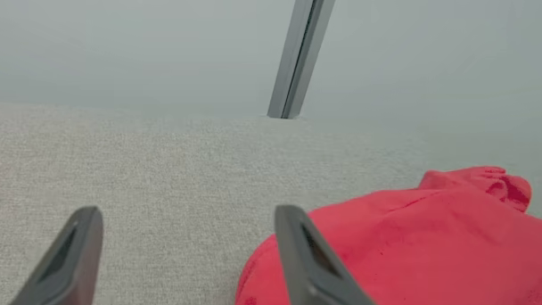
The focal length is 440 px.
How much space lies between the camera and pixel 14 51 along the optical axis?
0.598 meters

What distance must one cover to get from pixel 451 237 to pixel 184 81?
0.534 meters

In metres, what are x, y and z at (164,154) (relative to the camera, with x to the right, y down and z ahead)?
(-0.087, 0.003, 0.355)

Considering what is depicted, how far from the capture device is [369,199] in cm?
28.2

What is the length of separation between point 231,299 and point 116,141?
0.613 feet

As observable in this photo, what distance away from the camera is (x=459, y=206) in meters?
0.275

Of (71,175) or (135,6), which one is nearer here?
(71,175)

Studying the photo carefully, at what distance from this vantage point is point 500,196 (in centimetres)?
32.3

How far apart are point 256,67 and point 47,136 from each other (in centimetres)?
43.8

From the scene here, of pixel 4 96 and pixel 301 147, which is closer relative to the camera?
pixel 301 147

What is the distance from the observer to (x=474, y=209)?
27.4cm

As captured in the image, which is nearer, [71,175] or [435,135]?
[71,175]

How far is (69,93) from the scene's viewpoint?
0.658 metres

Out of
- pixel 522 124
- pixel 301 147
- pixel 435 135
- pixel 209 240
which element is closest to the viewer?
pixel 209 240

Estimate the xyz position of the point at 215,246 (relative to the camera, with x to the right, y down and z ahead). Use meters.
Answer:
(-0.034, 0.059, 0.269)

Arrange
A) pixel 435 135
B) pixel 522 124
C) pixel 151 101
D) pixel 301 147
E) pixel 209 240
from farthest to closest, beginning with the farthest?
pixel 522 124, pixel 151 101, pixel 435 135, pixel 301 147, pixel 209 240

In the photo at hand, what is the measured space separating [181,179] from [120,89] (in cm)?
41.2

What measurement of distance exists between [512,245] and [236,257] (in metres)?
0.152

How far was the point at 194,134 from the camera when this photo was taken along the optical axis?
40.1 cm

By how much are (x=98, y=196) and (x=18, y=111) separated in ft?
0.532

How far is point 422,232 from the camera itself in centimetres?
25.8

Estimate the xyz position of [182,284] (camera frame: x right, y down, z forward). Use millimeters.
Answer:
(-49, 74, 238)

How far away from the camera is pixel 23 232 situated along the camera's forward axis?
0.797 feet
